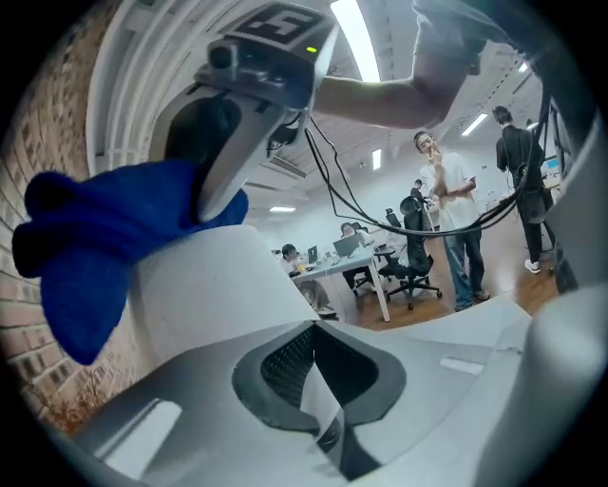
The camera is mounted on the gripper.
Which of point (285, 264) and point (373, 232) is at the front, depth-wise?
point (285, 264)
Distance between point (258, 181) and point (285, 264) please
Report lengths in m.
2.0
Out of point (258, 181) and point (265, 193), which is closer in?
point (258, 181)
Pick the nearer of point (405, 203) and point (388, 184).
point (405, 203)
Distance of point (308, 244) from the lens (m)?
5.3
What's the length of the vector from point (405, 203) to point (308, 244) (m)?
4.2
Length of the straight line joining point (265, 193) and point (373, 232) (m)?
3.1
